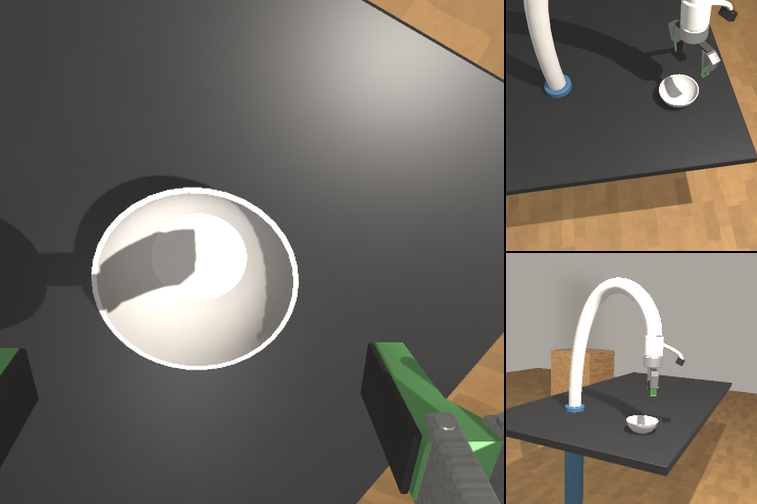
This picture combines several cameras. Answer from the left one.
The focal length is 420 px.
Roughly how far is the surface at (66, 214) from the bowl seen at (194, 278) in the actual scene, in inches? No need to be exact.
4in
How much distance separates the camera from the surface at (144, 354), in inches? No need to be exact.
10in
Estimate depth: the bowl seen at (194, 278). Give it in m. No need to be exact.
0.29m
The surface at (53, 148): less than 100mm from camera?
no
